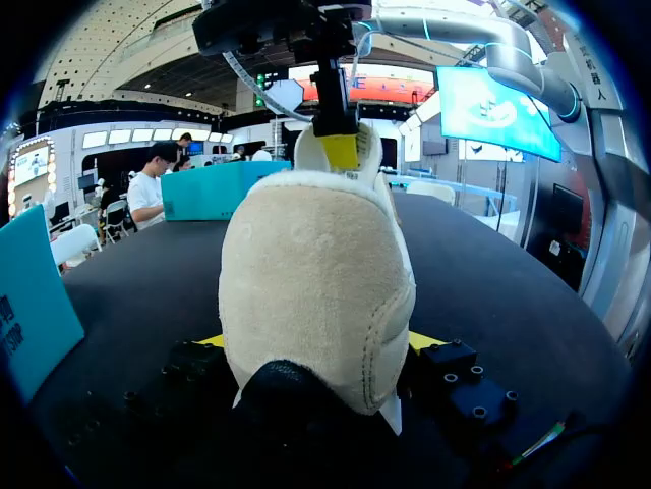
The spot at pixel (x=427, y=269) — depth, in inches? 10 inches
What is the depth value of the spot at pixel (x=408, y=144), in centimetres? 592 centimetres
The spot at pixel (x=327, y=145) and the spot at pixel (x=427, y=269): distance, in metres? 0.20 metres
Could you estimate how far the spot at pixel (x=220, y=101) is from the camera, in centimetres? 594 centimetres
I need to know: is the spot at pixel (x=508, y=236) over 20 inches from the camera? yep
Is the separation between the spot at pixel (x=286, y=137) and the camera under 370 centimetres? nope
